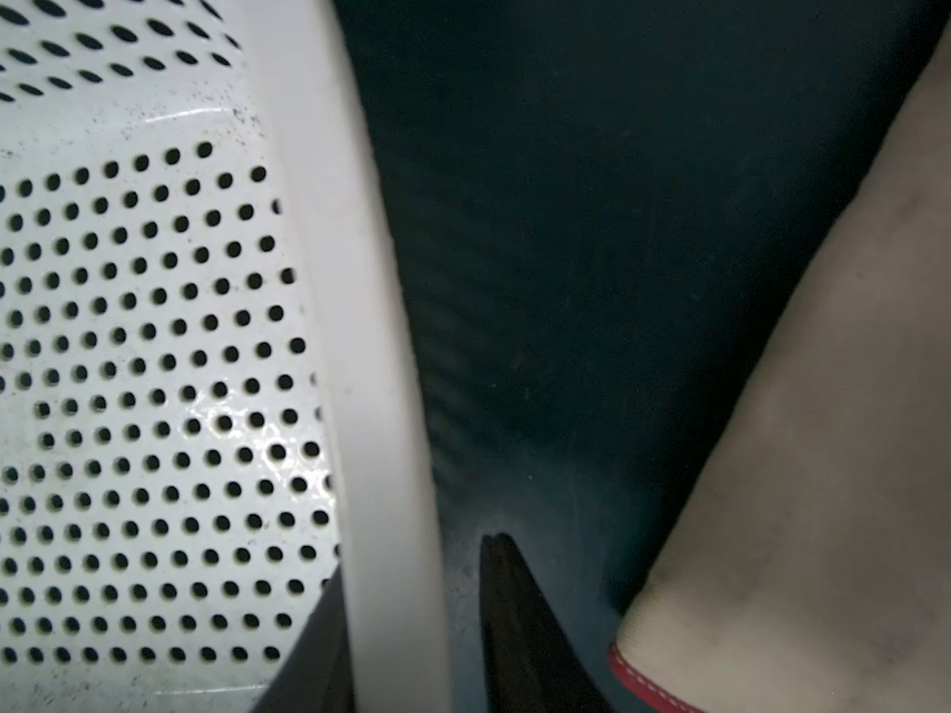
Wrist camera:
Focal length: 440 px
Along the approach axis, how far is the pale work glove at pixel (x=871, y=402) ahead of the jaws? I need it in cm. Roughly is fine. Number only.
3
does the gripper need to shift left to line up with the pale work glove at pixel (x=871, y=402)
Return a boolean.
false
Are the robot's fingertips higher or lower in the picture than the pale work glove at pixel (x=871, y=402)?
lower
